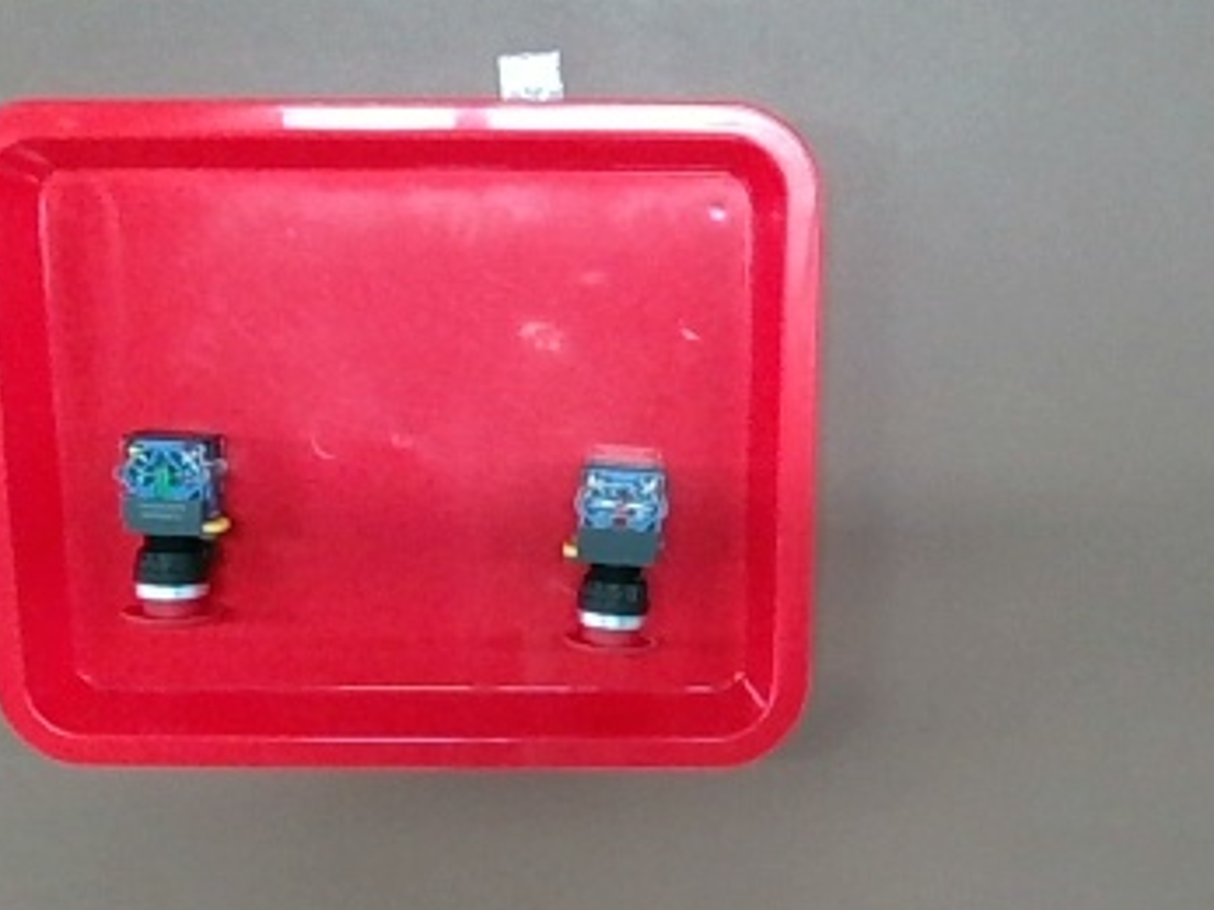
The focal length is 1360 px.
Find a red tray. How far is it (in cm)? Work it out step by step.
Location: (379, 232)
Edges: (383, 103), (383, 764)
Size in pixels = 764 - 103 = 661 px
Real size ≈ 26.0 cm
Distance = focal length × real size / size in pixels = 1360 × 26.0 / 661 = 53.5 cm
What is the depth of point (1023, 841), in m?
0.594
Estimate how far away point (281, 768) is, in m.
0.584
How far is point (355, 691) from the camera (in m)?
0.575
